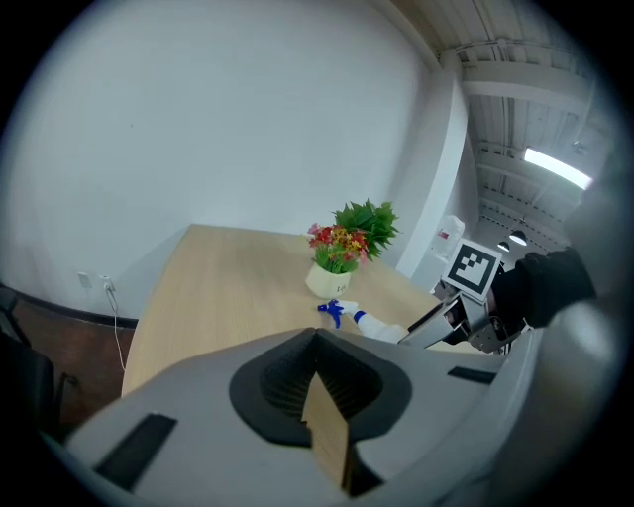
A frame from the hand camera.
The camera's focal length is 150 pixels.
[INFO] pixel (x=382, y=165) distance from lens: 1.009 meters.
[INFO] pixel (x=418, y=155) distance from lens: 1.052 meters.
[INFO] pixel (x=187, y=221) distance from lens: 0.577 meters.
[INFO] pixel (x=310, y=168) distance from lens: 0.779 meters.
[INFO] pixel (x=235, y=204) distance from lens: 0.670 meters.
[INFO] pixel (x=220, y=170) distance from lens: 0.570 meters.
